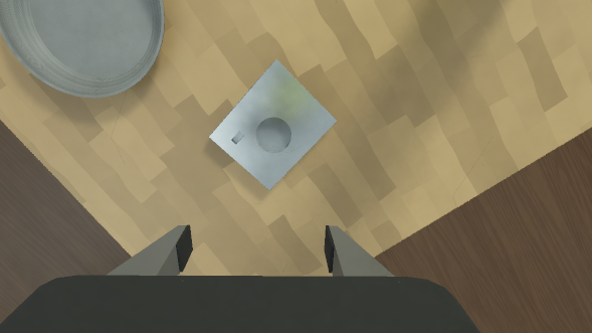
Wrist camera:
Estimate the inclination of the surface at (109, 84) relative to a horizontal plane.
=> 45°.
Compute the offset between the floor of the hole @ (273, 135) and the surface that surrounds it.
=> 1.1 cm.
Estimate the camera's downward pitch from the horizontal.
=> 76°.
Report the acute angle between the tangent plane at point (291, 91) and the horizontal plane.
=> 0°.
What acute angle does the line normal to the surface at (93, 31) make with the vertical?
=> 0°.
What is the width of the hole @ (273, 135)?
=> 3.6 cm.
